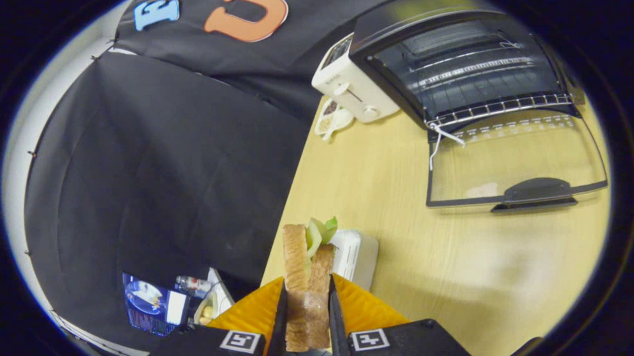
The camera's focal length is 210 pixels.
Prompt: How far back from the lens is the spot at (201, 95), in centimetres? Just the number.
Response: 66.6

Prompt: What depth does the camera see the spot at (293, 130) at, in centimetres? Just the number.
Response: 83.6

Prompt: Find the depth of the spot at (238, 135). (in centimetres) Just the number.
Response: 73.7

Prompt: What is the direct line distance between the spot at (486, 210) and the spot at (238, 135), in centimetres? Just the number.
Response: 77.6

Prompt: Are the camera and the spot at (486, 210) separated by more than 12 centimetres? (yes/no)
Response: yes

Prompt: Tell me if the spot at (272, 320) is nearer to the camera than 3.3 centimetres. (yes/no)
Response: no

